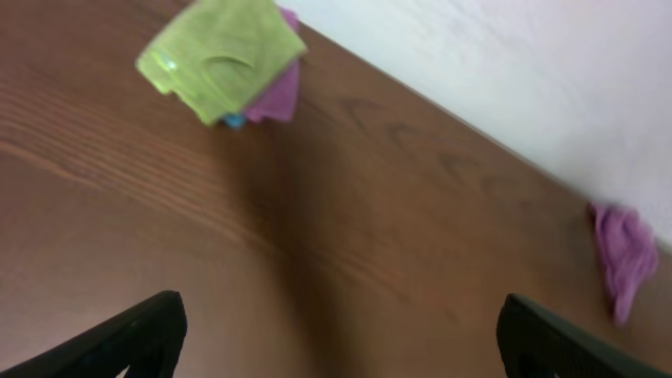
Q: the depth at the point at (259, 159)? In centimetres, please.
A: 44.5 centimetres
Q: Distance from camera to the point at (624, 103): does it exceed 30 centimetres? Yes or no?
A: yes
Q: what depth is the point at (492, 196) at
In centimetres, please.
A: 62.1 centimetres
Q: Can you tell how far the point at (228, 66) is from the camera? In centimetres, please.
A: 35.1 centimetres
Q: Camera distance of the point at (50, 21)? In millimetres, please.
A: 382 millimetres
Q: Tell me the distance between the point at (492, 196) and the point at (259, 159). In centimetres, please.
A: 42.6 centimetres
